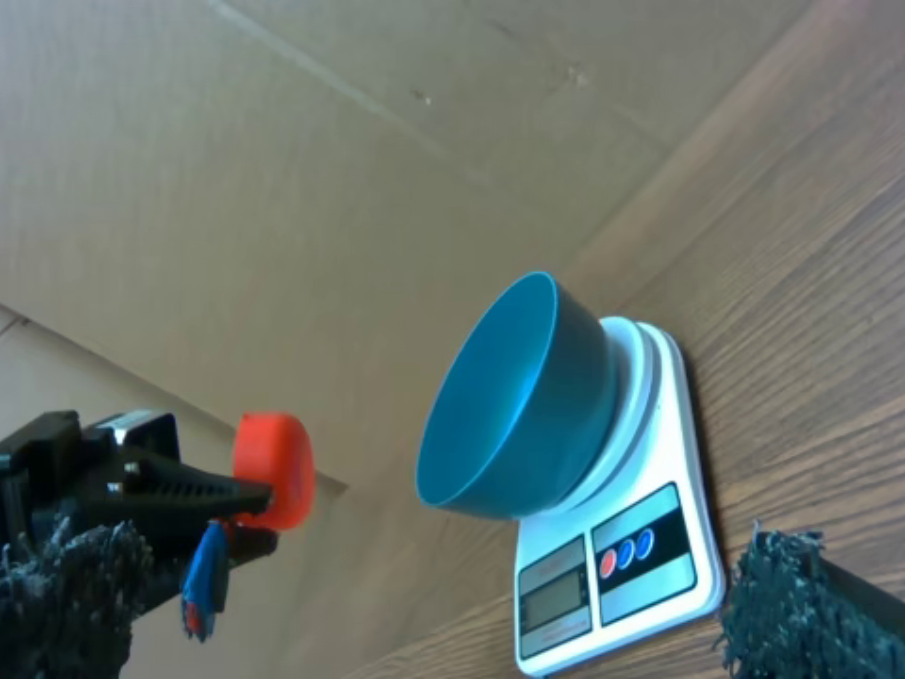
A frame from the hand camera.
- By how much, and which way, is the blue bowl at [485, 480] off to the side of the gripper? I need it in cm. No need to be exact. Reply in plain English.
- For the blue bowl: 2 centimetres right.
- lateral/vertical alignment correction for the white scale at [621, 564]
I need it in cm. No need to be exact. Reply in plain English.
- Jog 9 centimetres right and 17 centimetres down.
- What distance is the white scale from the camera at? I need it in cm. No need to be exact. Reply in plain English.
- Around 32 centimetres.
